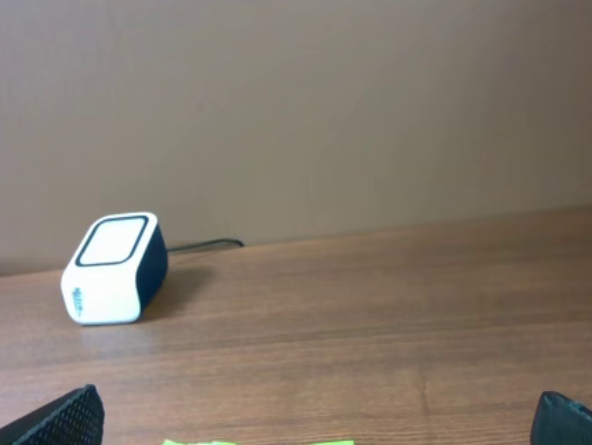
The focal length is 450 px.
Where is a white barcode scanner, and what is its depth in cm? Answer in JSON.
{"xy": [117, 268], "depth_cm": 48.2}
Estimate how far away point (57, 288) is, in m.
0.602
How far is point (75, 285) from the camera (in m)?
0.482
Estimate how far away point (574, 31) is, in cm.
52.4
